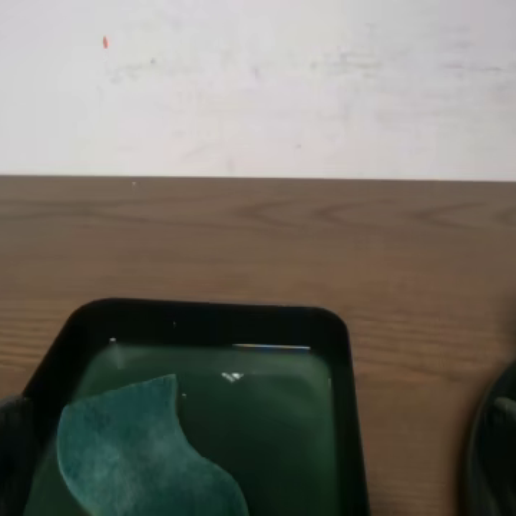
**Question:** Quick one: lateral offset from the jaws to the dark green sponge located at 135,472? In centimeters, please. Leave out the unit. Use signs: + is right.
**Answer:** -6.8

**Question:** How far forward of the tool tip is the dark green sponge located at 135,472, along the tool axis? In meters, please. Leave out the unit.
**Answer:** 0.110

